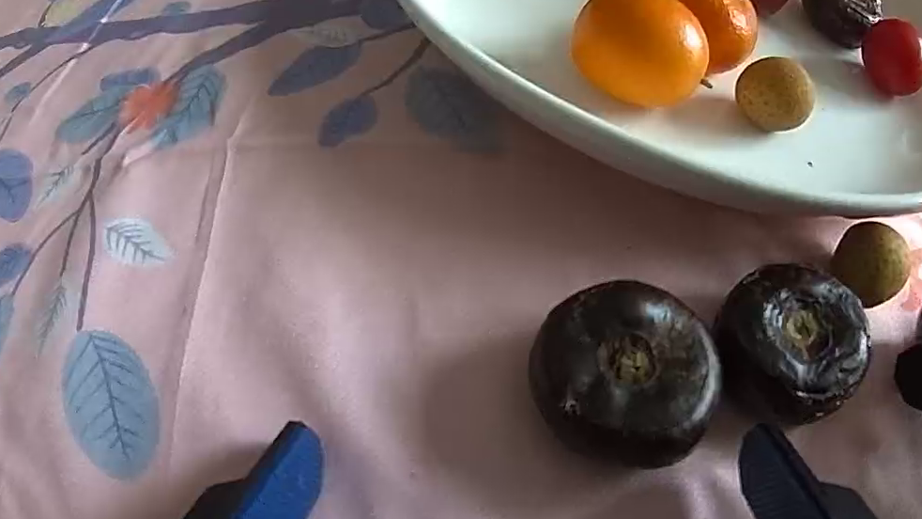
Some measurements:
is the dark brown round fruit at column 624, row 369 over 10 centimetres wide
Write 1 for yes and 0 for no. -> 0
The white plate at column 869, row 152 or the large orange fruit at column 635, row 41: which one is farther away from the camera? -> the white plate
